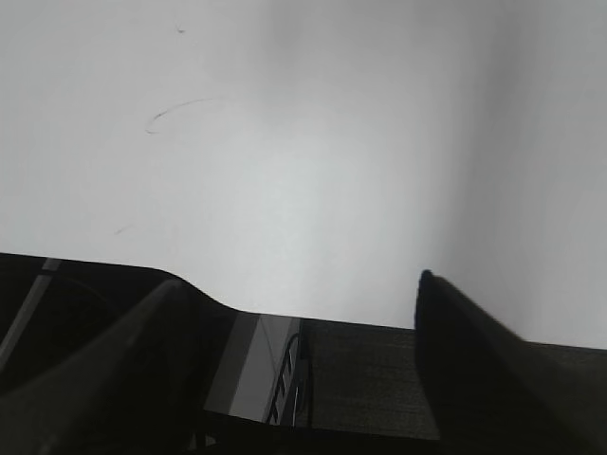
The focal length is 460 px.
- Measure how far the point at (215,123) and the point at (96,178) are from each other. [cm] Round it.
- Best guess: 8 centimeters.
- Find the faint curved scratch. Give the pixel, then the depth in cm.
- (159,115), 26 centimeters
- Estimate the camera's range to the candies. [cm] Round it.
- I'd need a view that shows the candies, and this one doesn't.
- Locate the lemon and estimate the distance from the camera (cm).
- I'd need a view that shows the lemon, and this one doesn't.
